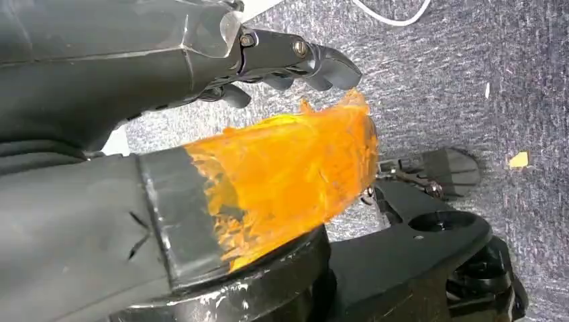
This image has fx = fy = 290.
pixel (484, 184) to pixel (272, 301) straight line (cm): 55
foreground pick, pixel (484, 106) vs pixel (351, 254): pixel (351, 254)
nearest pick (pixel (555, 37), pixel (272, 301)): pixel (272, 301)
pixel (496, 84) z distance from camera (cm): 48
